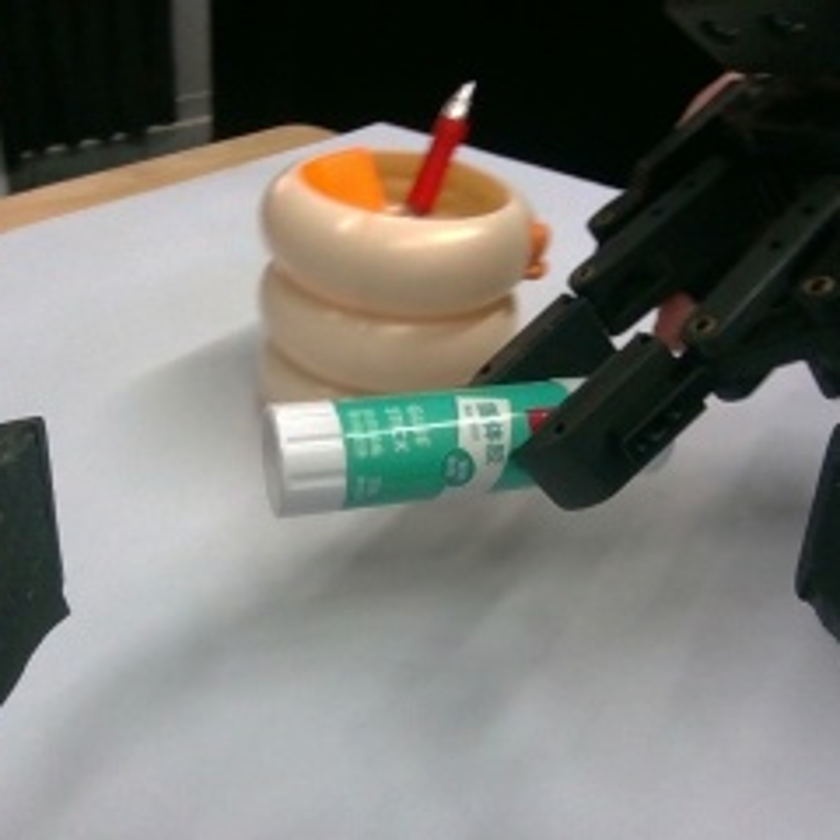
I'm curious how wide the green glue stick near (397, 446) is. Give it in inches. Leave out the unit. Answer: 1
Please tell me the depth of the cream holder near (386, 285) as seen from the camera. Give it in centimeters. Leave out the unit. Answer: 25
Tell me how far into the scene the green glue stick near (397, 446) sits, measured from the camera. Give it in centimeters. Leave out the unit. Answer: 16
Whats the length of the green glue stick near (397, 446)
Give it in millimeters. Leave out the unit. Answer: 57
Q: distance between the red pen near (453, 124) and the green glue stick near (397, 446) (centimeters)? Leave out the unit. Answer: 18
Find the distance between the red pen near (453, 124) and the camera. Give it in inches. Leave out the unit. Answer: 12
